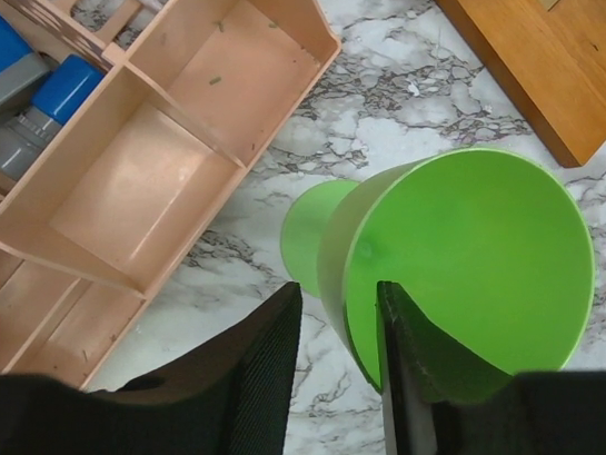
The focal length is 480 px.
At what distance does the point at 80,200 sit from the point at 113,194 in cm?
1.5

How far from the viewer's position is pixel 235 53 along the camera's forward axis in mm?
280

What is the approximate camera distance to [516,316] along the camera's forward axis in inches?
6.52

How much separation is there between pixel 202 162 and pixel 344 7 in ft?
0.430

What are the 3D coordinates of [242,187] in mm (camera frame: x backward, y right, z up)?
(-288, -34, 23)

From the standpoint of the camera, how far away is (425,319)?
0.346ft

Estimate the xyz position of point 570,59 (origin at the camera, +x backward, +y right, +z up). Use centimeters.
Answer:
(-29.9, 17.7, 11.2)

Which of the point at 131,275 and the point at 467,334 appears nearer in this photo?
the point at 467,334

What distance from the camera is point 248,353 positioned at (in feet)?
0.296

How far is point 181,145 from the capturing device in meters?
0.255

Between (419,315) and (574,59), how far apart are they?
0.278 meters

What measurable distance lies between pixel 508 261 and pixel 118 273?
183 millimetres

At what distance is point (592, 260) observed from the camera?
0.141 m

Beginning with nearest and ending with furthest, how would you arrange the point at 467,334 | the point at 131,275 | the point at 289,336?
the point at 289,336, the point at 467,334, the point at 131,275

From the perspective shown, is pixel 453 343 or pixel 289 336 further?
pixel 289 336

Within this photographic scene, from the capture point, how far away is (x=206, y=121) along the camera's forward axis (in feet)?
0.917

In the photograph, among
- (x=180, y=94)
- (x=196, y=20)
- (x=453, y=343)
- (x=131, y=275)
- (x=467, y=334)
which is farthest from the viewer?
(x=180, y=94)

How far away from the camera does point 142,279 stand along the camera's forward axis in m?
0.252

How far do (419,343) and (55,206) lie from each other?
0.206 meters

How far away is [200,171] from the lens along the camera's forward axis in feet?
0.847

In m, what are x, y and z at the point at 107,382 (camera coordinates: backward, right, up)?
(-0.280, -0.108, -0.086)

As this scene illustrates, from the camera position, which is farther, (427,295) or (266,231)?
(266,231)

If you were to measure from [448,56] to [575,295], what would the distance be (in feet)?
0.684
